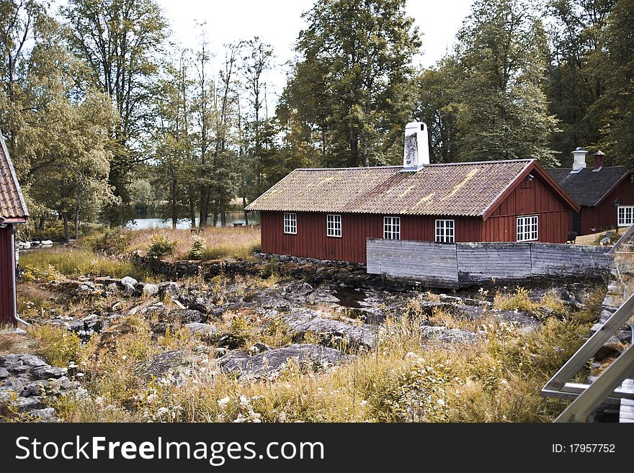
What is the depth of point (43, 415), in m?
6.926
